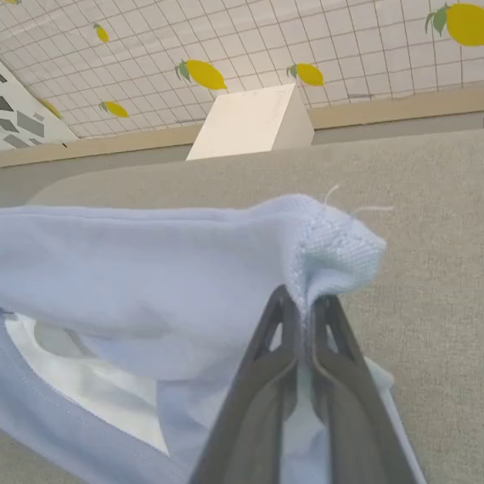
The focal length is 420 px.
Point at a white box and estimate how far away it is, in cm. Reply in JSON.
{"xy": [256, 121], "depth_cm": 87.2}
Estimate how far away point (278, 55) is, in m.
0.850
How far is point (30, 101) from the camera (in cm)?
115.5
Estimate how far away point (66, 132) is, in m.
1.241
